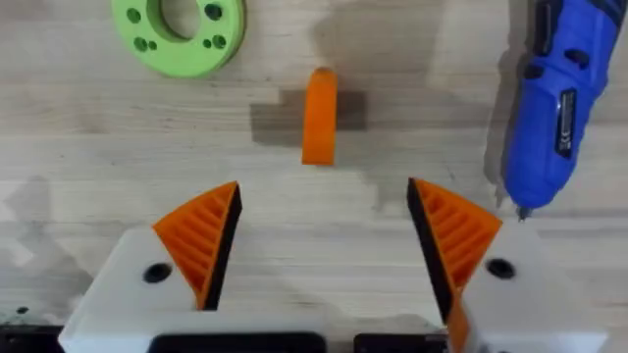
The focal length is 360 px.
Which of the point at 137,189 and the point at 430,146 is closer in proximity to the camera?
the point at 430,146

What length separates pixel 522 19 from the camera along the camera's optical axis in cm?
25.6

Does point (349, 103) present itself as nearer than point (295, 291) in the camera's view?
Yes

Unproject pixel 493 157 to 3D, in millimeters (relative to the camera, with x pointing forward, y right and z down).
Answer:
(304, 148, -12)

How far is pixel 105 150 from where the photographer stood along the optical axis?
0.32 metres

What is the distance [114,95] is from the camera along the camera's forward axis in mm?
296

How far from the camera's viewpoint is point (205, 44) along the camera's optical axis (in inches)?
10.11

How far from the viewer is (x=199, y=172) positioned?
1.061ft

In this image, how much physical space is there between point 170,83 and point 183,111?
2.4 cm

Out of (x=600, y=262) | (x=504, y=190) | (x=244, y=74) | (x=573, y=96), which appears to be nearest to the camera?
(x=573, y=96)

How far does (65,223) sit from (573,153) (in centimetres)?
44.9

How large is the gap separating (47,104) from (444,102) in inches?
12.95

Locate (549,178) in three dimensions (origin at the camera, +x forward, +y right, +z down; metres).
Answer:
(0.262, 0.169, 0.006)

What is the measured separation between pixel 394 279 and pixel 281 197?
0.15 metres

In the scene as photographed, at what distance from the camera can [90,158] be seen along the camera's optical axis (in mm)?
322

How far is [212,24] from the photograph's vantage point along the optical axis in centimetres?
24.8

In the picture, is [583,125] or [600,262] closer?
[583,125]

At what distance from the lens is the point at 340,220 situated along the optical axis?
1.115 ft

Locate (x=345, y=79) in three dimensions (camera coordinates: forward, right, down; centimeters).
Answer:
(28.1, 2.2, -7.2)

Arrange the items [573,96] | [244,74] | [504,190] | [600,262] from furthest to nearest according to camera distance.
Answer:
[600,262], [504,190], [244,74], [573,96]

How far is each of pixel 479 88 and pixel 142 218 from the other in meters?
0.32

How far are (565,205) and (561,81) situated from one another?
0.14 metres

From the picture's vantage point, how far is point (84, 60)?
0.28 metres
